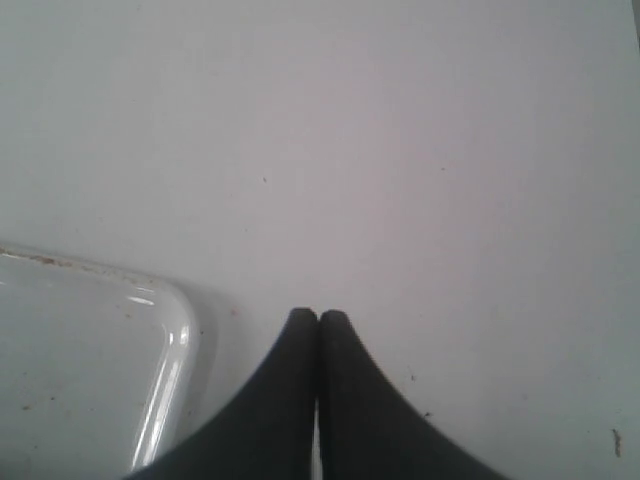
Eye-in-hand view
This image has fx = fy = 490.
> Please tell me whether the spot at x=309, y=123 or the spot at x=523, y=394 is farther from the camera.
spot at x=309, y=123
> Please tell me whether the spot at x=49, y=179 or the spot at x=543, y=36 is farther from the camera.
spot at x=543, y=36
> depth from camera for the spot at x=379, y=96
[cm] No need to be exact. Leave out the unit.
32
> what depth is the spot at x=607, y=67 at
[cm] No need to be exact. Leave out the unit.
35
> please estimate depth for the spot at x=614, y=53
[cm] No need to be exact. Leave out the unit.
35
